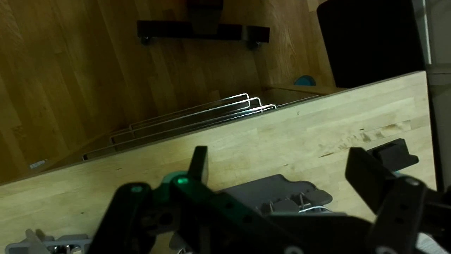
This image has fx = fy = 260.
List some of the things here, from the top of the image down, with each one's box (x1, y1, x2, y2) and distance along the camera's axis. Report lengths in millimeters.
1. black chair: [317, 0, 426, 88]; 1162 mm
2. black chair: [137, 0, 270, 49]; 812 mm
3. blue round object: [294, 75, 316, 86]; 1392 mm

